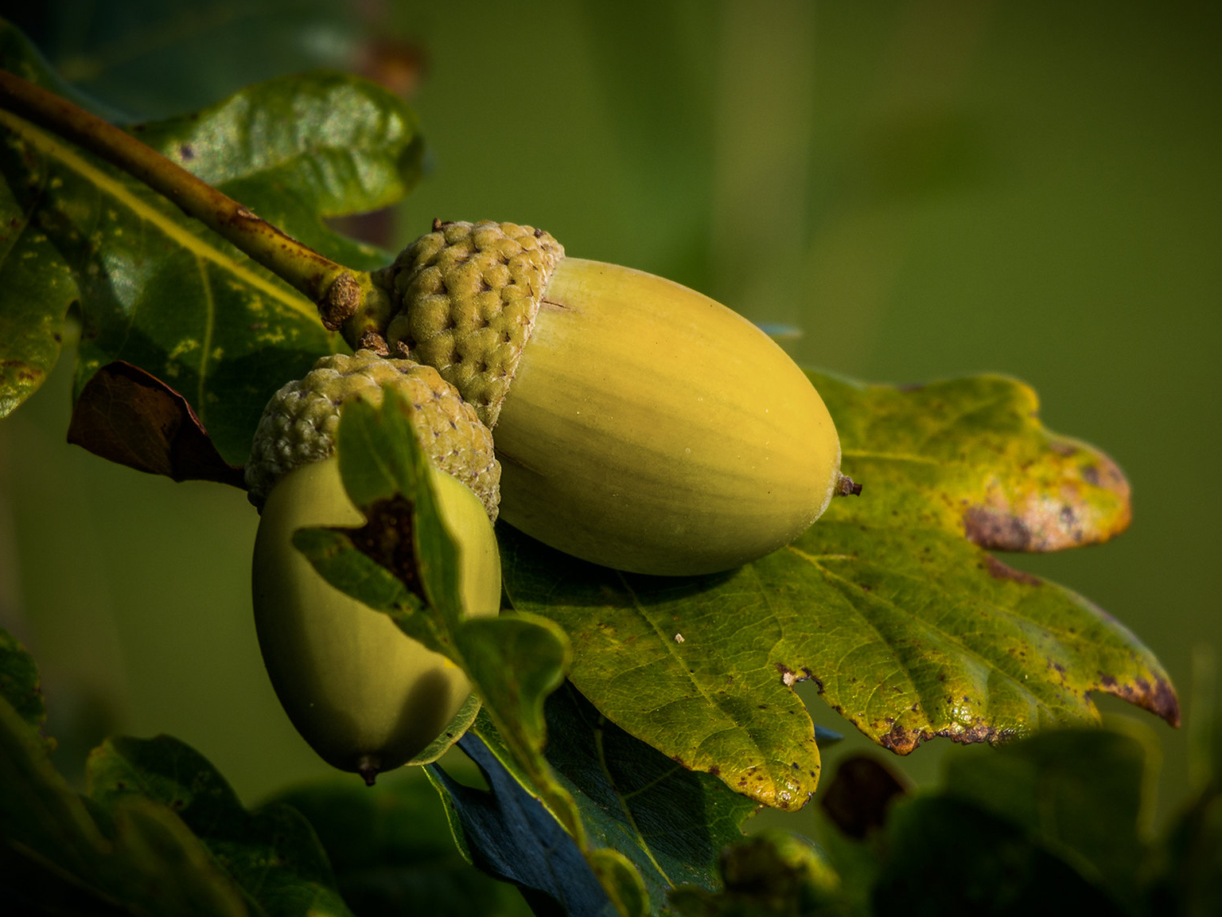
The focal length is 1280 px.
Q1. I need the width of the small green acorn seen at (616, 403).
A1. 1.8 centimeters

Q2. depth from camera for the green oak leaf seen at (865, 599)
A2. 8.8 centimeters

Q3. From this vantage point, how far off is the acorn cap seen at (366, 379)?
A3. 7.6 centimeters

